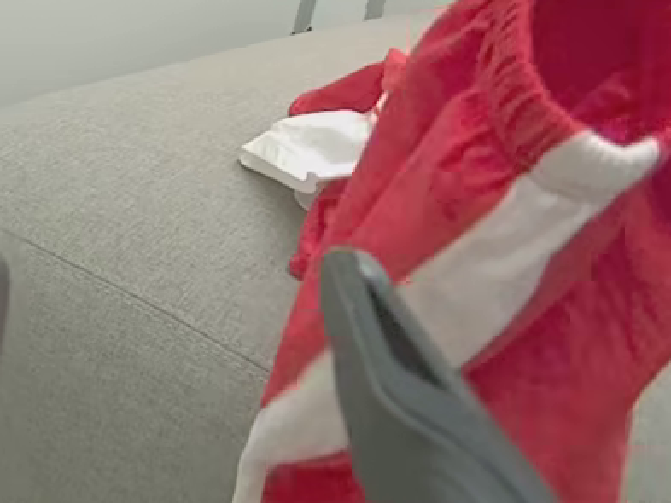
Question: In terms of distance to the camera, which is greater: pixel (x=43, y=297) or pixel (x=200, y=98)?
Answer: pixel (x=200, y=98)

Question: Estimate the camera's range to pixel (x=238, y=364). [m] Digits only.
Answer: 0.39

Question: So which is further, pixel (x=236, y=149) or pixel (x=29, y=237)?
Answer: pixel (x=236, y=149)

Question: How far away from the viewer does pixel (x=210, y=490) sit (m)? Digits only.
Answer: 0.38

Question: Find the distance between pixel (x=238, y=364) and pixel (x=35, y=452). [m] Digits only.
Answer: 0.13

